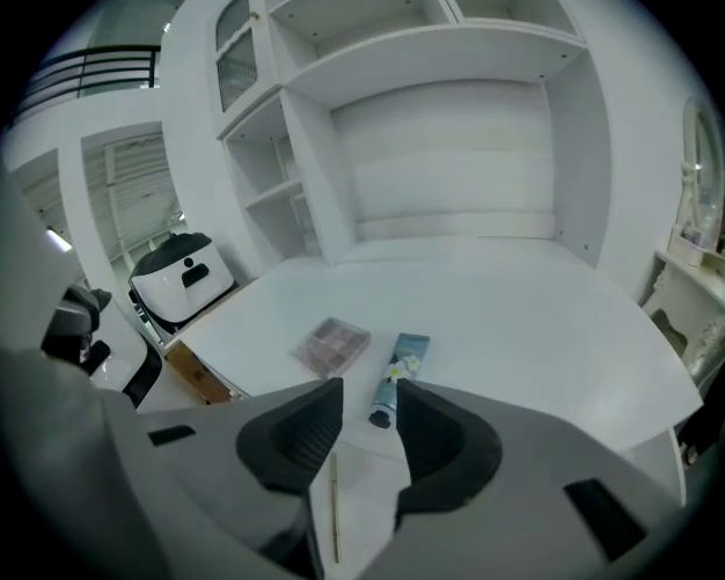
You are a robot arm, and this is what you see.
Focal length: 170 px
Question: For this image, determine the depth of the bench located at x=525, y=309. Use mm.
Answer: The bench located at x=525, y=309 sits about 199 millimetres away.

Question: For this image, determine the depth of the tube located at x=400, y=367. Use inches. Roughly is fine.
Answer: 6 inches, roughly.

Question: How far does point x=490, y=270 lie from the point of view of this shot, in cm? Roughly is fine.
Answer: 31 centimetres.

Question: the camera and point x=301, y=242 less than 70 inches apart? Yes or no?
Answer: Yes.

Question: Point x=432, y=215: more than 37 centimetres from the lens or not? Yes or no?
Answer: Yes.

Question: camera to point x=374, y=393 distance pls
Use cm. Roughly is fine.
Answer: Close to 16 centimetres.

